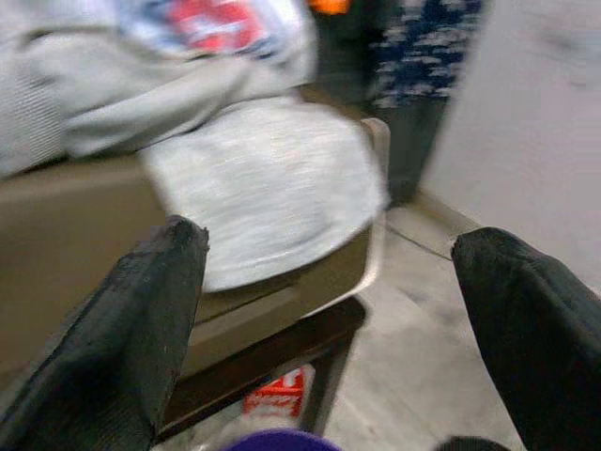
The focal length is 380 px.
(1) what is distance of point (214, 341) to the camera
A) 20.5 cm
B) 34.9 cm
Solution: B
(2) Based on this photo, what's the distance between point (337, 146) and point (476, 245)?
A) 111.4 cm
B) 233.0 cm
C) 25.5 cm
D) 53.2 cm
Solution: C
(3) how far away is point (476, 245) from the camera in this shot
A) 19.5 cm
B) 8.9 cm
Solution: B
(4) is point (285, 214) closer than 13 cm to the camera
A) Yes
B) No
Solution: B
